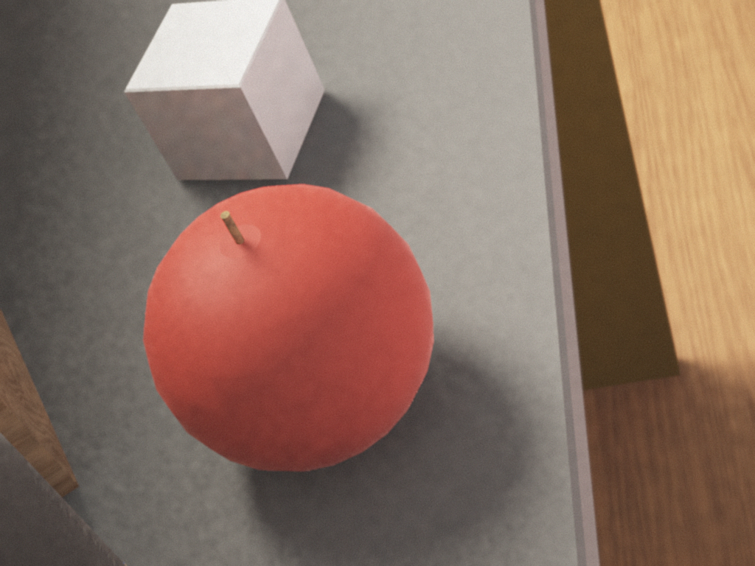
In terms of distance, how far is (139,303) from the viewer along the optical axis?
1.415ft

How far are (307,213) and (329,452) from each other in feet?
0.207

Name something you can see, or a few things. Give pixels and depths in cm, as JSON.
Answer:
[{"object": "block", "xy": [227, 90], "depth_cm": 41.9}]

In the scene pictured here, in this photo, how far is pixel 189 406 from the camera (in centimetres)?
32.7

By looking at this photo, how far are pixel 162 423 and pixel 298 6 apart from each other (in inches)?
7.90

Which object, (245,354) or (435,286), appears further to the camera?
(435,286)

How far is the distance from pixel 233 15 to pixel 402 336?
0.550 feet

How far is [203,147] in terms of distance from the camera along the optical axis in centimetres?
44.7

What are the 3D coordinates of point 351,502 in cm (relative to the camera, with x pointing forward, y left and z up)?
(35.4, 0.7, -6.1)

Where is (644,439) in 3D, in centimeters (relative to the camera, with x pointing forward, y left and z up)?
(113.4, -23.9, -14.0)

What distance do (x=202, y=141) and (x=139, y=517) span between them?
139 mm

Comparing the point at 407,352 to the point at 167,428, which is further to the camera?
the point at 167,428

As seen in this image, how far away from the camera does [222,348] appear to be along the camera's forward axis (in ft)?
1.037

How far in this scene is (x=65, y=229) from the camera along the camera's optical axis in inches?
18.45

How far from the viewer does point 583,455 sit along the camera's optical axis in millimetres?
360

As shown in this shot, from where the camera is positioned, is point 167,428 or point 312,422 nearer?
point 312,422

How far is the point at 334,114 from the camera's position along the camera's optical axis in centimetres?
46.4

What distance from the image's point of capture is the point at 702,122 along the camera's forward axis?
4.462 ft
